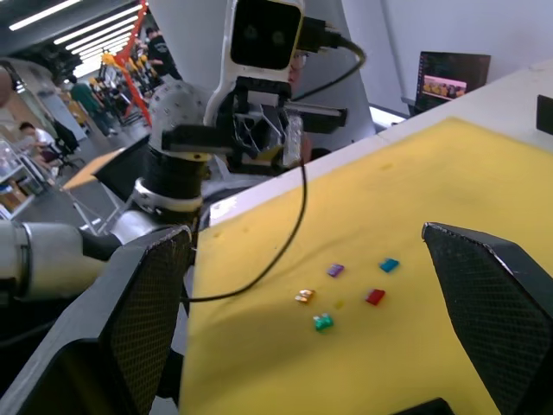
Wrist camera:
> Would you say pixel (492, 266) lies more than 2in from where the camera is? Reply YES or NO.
YES.
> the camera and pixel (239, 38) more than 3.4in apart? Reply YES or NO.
YES.
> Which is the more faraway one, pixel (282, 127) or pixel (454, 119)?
pixel (454, 119)
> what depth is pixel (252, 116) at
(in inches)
8.7
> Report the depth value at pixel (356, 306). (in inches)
13.8
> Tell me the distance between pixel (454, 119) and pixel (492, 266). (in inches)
27.4
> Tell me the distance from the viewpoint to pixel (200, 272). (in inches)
20.4
